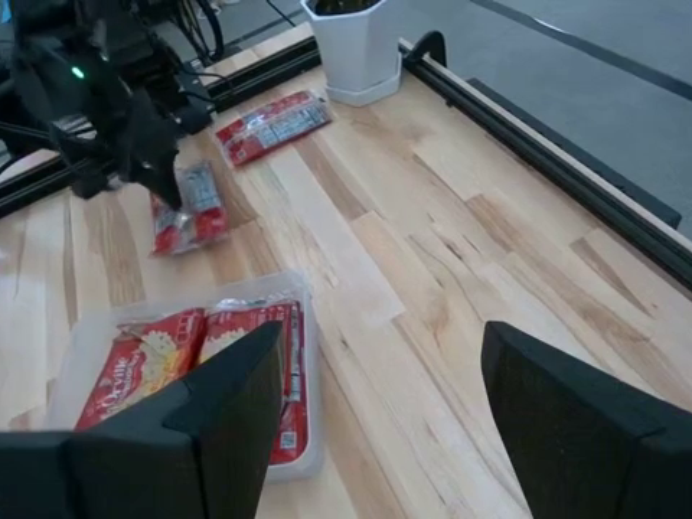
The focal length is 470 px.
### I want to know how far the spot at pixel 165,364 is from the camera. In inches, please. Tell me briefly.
Roughly 17 inches.

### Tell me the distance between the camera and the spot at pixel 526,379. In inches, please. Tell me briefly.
3 inches from the camera.

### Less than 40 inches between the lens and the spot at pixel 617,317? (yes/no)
yes

